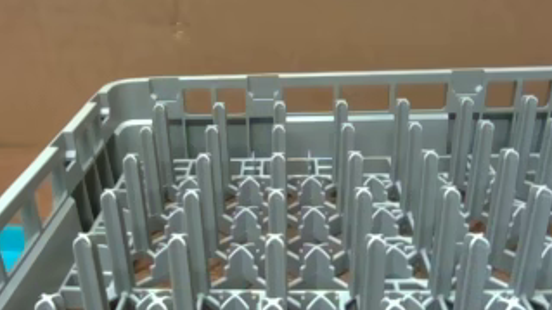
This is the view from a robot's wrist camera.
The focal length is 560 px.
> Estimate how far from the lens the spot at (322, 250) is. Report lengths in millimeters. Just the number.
390
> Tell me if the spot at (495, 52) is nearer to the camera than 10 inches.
nope
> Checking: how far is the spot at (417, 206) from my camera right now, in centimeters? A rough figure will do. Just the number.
44
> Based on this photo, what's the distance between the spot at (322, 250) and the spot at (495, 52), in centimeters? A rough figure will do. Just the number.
31
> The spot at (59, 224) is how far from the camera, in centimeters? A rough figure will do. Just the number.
38
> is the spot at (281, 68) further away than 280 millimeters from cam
yep
